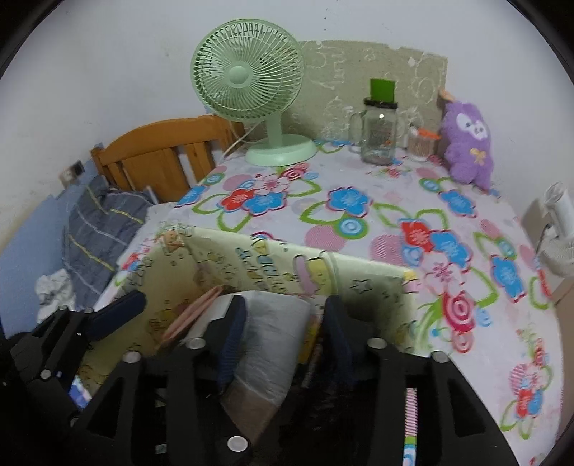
The distance between the camera and the surface at column 436, row 205 comes out to 31.4 cm.
The distance from the camera to the surface at column 214, row 271 is 19.8 cm.
The direct distance between the surface at column 121, row 356 and the surface at column 208, row 230 works out to 12.9 cm.
